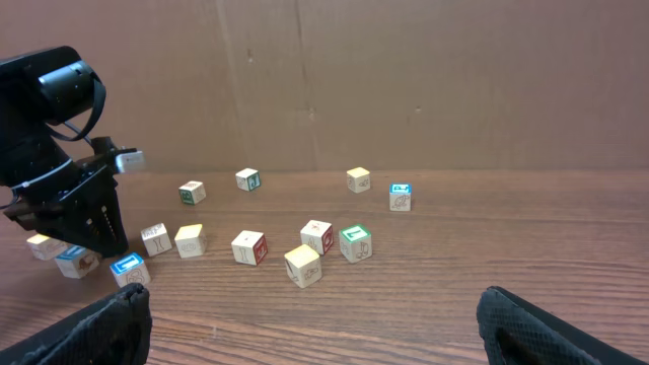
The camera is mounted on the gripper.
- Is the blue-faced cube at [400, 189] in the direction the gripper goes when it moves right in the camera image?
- Yes
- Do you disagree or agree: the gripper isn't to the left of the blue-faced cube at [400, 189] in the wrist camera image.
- Disagree
